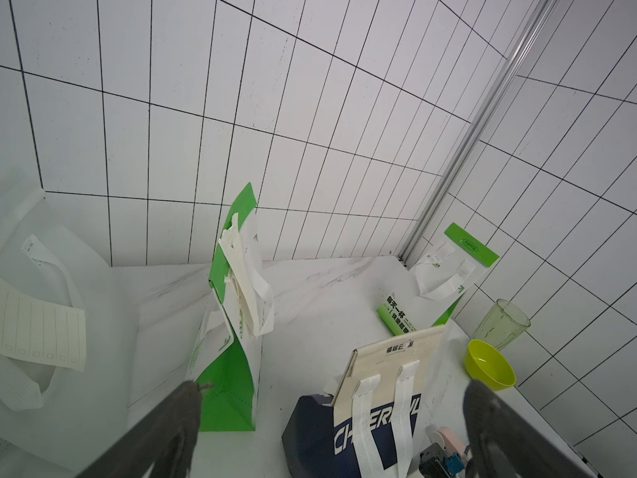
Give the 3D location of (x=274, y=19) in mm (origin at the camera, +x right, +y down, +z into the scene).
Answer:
(-71, -333, 439)

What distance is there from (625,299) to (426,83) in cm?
60.6

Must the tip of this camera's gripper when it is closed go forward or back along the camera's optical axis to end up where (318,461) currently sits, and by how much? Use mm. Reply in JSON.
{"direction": "forward", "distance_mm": 176}

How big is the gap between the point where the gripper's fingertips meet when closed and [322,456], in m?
0.230

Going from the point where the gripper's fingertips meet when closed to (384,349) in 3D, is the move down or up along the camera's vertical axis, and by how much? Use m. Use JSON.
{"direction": "down", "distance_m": 0.046}

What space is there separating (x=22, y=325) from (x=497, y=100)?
995mm

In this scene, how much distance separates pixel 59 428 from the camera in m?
0.233

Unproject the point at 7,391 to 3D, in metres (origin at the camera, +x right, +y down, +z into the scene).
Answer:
(-0.225, 0.103, 0.200)

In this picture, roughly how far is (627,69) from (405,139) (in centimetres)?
44.9

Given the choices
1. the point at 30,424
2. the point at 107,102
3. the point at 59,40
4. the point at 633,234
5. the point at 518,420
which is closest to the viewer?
the point at 518,420

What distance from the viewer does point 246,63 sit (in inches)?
18.04

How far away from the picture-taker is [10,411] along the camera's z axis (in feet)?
0.650

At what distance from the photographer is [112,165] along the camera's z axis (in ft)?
1.497

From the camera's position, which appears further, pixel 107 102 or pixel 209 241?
pixel 209 241

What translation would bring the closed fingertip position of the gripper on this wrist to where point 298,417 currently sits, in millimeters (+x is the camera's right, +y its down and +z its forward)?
(-25, 143, 215)

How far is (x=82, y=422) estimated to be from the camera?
25.7 cm

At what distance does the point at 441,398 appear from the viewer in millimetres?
542

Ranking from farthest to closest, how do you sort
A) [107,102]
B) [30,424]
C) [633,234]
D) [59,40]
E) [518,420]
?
[633,234] > [107,102] > [59,40] > [30,424] > [518,420]

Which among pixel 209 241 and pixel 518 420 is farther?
pixel 209 241

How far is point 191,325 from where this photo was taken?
47.7 centimetres

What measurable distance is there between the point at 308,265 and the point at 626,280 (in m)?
0.691

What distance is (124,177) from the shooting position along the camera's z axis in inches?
18.62

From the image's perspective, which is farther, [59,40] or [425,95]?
[425,95]

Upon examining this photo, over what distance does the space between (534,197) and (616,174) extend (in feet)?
0.479

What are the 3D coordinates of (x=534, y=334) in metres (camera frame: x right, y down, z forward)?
(0.552, 0.227, 0.670)

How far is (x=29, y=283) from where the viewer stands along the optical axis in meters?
0.260

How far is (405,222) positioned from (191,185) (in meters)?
0.669
